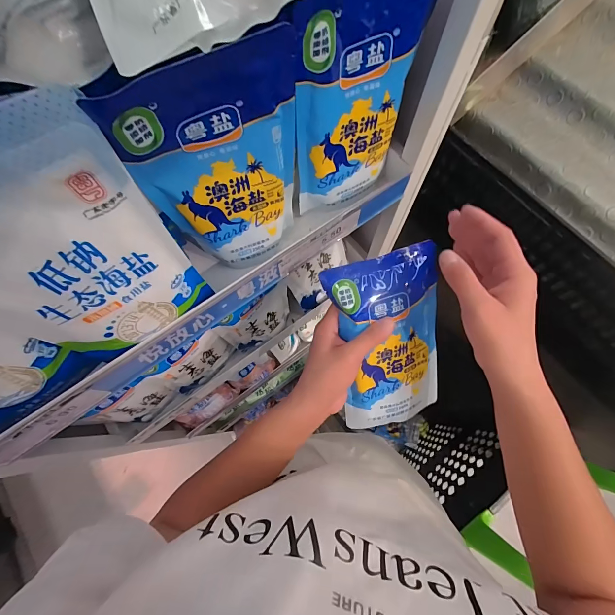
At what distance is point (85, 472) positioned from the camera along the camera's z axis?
51.17 inches

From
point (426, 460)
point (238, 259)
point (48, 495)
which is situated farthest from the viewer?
point (48, 495)

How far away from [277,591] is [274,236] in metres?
0.262

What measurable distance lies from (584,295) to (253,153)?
1.749ft

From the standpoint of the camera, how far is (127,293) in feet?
0.729

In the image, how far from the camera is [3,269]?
163mm

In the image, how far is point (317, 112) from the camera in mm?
240

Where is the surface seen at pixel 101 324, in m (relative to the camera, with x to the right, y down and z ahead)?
(-0.146, 0.012, 0.229)

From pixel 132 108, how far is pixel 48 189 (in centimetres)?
5.8

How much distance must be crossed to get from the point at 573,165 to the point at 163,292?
0.604 meters

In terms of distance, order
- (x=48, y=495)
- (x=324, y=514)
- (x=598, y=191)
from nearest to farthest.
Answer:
(x=324, y=514), (x=598, y=191), (x=48, y=495)

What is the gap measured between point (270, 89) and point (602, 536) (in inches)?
15.74

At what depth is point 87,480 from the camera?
4.289ft

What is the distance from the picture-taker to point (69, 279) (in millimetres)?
188

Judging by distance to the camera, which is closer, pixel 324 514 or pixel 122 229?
pixel 122 229

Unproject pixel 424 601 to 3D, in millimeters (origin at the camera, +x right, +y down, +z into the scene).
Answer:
(69, 172, 189)

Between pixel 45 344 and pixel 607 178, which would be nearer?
pixel 45 344

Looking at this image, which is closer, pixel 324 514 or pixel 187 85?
pixel 187 85

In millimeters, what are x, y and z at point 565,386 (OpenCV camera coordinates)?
(492, 151, 616)

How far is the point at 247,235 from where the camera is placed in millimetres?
297

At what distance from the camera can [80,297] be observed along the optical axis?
0.658 ft

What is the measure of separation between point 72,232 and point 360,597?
25.7cm

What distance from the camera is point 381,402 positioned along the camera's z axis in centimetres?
34.7
